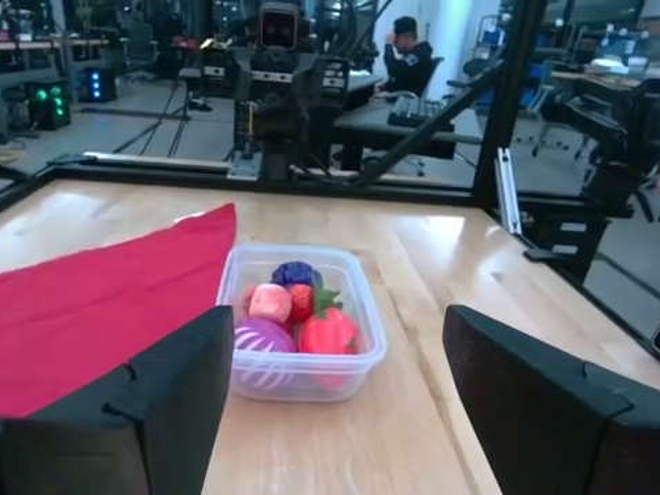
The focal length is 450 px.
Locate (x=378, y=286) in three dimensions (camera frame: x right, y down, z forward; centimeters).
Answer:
(5.3, 4.3, 49.6)

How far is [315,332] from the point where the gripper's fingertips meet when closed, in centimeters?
22.4

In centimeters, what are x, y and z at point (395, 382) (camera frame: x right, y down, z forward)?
(5.1, 10.6, 35.2)

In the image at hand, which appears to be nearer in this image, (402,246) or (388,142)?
(402,246)

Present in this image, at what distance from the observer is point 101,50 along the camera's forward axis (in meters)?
4.33

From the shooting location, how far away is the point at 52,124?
397.2 centimetres

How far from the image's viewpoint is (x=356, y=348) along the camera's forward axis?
333 mm

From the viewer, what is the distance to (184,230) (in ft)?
1.84

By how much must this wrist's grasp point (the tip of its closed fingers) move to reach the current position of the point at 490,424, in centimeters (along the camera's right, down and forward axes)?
(2.8, 1.4, -2.2)

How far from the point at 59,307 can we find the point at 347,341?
0.26 m

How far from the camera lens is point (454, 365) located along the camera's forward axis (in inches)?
4.02

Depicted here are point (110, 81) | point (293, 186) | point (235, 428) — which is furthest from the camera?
point (110, 81)

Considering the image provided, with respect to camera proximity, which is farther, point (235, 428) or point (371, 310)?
point (371, 310)

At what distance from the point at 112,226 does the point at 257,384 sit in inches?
14.34

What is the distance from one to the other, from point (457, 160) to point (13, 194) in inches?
31.94

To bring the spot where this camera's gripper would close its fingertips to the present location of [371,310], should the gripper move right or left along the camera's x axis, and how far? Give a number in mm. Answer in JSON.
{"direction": "right", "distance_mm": 29}

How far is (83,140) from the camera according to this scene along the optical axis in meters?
3.77

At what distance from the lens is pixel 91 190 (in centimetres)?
66.7

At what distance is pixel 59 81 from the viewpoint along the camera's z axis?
3971 mm

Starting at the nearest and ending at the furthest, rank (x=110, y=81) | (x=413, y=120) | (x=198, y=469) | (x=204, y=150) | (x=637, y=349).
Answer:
(x=198, y=469), (x=637, y=349), (x=413, y=120), (x=204, y=150), (x=110, y=81)

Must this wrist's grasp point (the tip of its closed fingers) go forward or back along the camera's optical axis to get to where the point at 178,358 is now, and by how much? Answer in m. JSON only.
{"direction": "back", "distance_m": 0.035}

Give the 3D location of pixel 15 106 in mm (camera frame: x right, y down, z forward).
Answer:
(-2848, -1279, 3833)

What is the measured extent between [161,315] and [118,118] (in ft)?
15.25

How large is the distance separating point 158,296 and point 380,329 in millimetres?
224

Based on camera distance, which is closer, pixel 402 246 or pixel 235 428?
pixel 235 428

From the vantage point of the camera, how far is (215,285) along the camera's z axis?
447 millimetres
